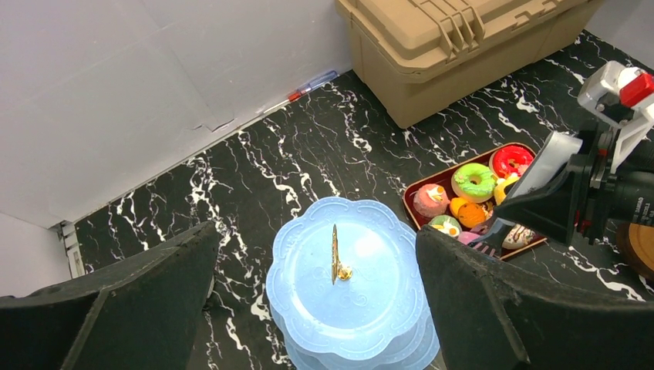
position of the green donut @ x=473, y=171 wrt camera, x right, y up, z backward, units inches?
(9.9, 1.1, -21.6)

